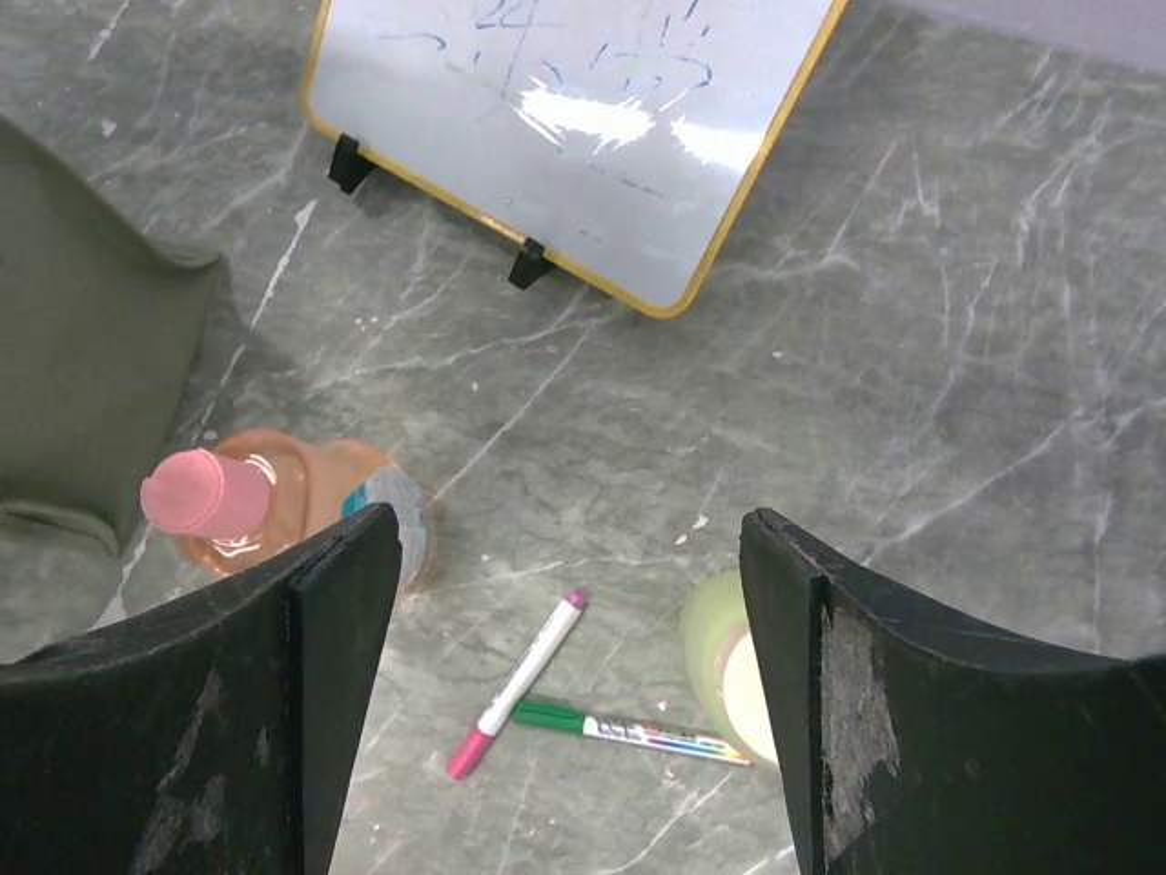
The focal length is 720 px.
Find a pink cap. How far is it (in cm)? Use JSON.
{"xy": [204, 493], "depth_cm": 24.3}
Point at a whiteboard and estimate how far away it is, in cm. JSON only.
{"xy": [602, 128], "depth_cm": 41.3}
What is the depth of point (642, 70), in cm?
39.6
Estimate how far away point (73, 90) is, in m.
0.536
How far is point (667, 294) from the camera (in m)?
0.428
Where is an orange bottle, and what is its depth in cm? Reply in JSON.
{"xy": [248, 500], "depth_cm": 25.7}
